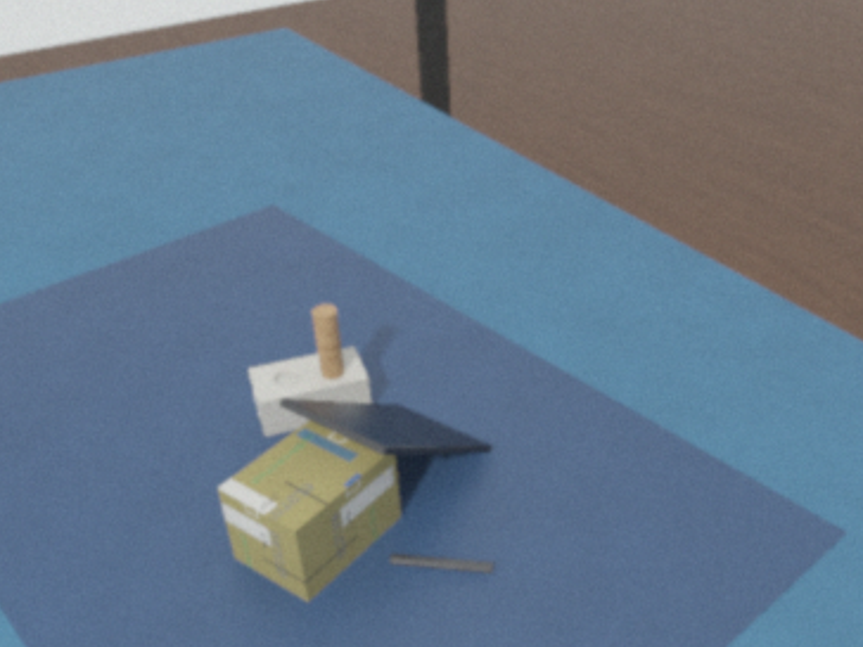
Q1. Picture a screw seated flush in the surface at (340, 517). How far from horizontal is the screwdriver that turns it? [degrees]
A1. 0 degrees

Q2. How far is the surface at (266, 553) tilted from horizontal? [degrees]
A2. 90 degrees

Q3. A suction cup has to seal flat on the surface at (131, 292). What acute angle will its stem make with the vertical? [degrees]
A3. 0 degrees

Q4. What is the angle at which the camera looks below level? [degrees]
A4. 33 degrees

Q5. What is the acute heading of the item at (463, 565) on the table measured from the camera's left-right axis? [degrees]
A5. 10 degrees

